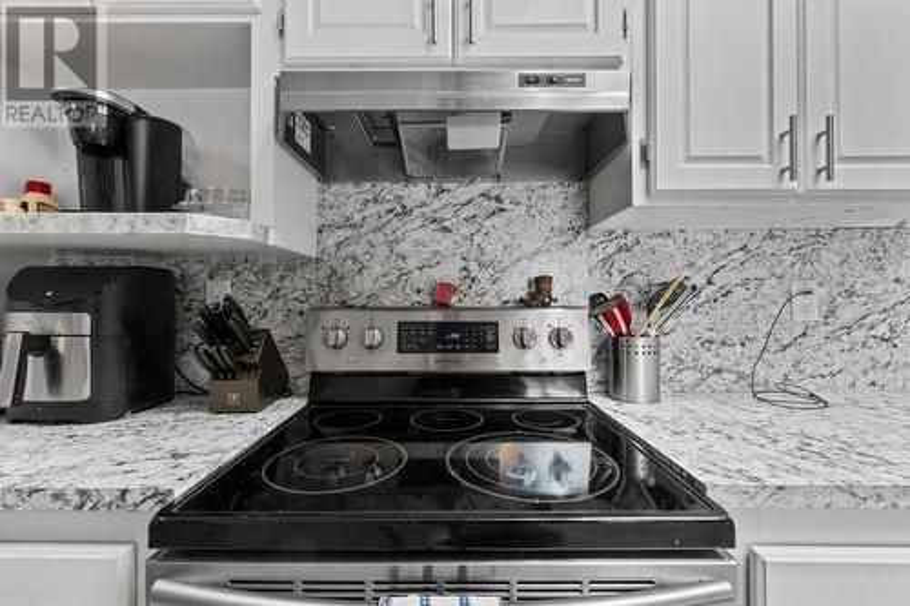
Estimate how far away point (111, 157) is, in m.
1.064
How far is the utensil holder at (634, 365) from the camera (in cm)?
126.9
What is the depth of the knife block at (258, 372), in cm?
114.0
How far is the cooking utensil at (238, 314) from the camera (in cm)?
111.5
